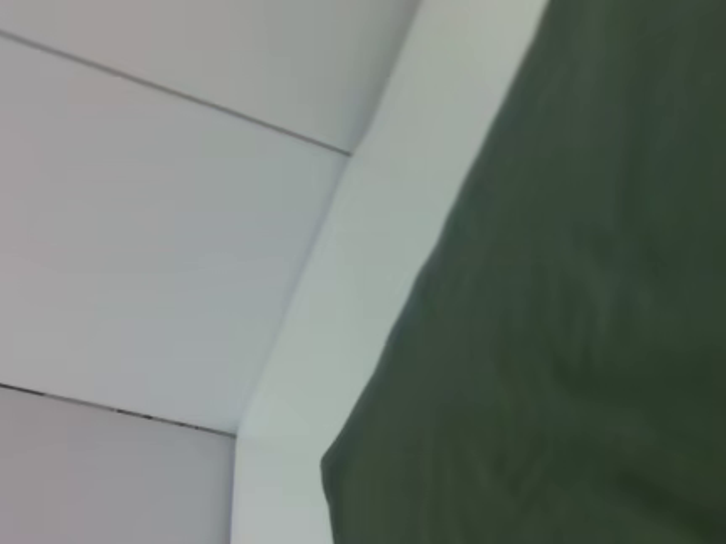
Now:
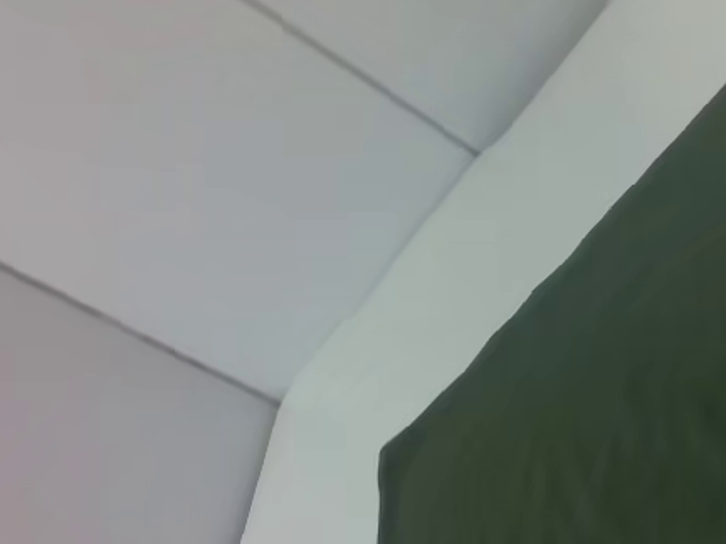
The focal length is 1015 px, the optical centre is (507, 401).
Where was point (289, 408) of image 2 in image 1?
[245, 438]
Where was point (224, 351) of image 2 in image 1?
[169, 400]
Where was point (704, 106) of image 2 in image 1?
[514, 79]
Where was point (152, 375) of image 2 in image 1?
[105, 440]
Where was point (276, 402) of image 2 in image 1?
[233, 434]
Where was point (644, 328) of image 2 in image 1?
[501, 302]
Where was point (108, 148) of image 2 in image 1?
[0, 239]
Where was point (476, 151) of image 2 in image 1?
[348, 153]
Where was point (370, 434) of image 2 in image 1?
[309, 446]
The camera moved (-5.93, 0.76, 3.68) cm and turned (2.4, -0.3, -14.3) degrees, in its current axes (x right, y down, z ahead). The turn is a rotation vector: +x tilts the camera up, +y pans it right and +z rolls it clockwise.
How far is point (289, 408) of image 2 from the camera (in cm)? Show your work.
In image 1: (245, 438)
Lens distortion: small
Without the rotation = (245, 438) rotated by (-2.4, 0.3, 14.3) degrees = (244, 415)
Disparity in x = 244 - 289 = -45 px
Pixels from centre = 244 - 507 = -263 px
Depth = (focal length × move right - pixels from centre × move ahead) / disparity = (1015 × (-5.93) - (-263) × 3.68) / (-45) = (-6018.95 - (-967.84)) / (-45) = -5051.11 / (-45) = 112.2 cm
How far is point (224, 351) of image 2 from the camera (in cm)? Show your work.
In image 1: (169, 400)
Lens distortion: small
Without the rotation = (169, 400) rotated by (-2.4, 0.3, 14.3) degrees = (181, 359)
Disparity in x = 181 - 224 = -43 px
Pixels from centre = 181 - 507 = -326 px
Depth = (focal length × move right - pixels from centre × move ahead) / disparity = (1015 × (-5.93) - (-326) × 3.68) / (-43) = (-6018.95 - (-1199.68)) / (-43) = -4819.27 / (-43) = 112.1 cm
